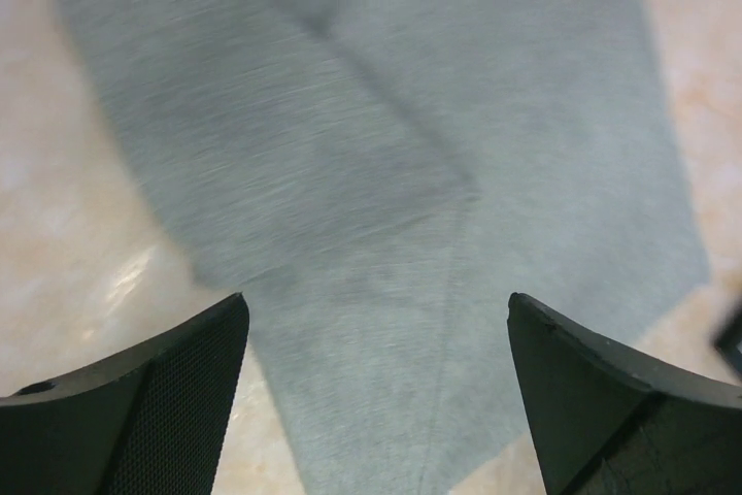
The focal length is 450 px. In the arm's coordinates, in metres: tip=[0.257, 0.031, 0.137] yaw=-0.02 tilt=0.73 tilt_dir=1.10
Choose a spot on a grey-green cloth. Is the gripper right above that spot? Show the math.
Grey-green cloth: at (408, 164)
Going straight down, the gripper lands at: (300, 235)
Gap right in the image ≈ 0.068 m
Gap up in the image ≈ 0.040 m
Image right, in the arm's axes = (cos(yaw), sin(yaw)) = (cos(-0.02), sin(-0.02)) = (1.000, -0.020)
Image up, in the arm's axes = (-sin(yaw), cos(yaw)) = (0.020, 1.000)
Move = gap right * image right + gap up * image up = 0.068 * (1.000, -0.020) + 0.040 * (0.020, 1.000) = (0.069, 0.039) m
New position = tip + move = (0.257, 0.031) + (0.069, 0.039) = (0.326, 0.070) m
Distance to move = sqrt(0.069^2 + 0.039^2) = 0.079 m
Lined up (within 0.02 m)? 0.079 >= 0.02, so no
